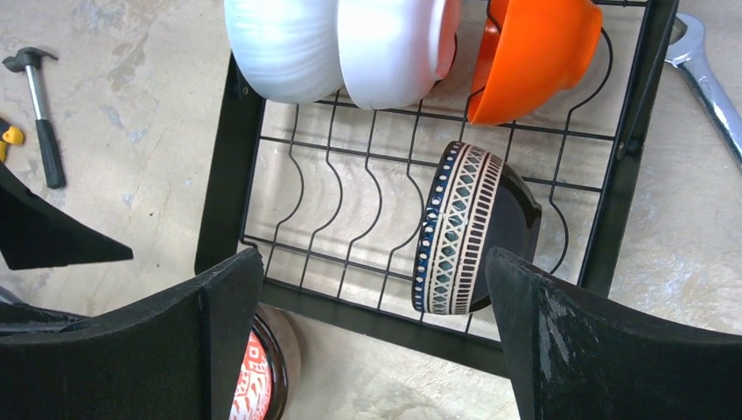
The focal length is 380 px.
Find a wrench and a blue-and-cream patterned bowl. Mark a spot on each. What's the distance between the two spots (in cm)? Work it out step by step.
Wrench: pixel (708, 79), depth ≈ 25.4 cm
Blue-and-cream patterned bowl: pixel (464, 232), depth ≈ 19.4 cm
Offset across the image ≈ 20.6 cm
Depth offset = 25.4 - 19.4 = 6.0 cm
Straight-line distance = √(offset across the image² + depth offset²) = √(20.6² + 6.0²) = 21.5 cm
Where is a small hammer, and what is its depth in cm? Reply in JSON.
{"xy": [39, 114], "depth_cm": 43.5}
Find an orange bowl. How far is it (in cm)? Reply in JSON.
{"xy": [534, 52], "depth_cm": 19.1}
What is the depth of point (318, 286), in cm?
34.6
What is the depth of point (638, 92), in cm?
21.8
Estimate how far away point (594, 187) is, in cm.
27.7
